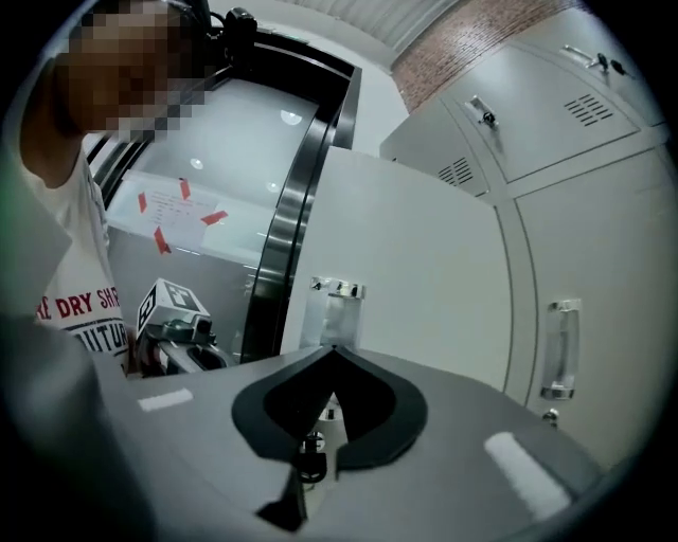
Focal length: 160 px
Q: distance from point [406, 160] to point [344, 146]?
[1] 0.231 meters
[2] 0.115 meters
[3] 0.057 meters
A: [1]
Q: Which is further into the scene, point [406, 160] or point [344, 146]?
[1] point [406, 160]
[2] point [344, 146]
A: [2]
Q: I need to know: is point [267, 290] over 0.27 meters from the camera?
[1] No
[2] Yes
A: [2]
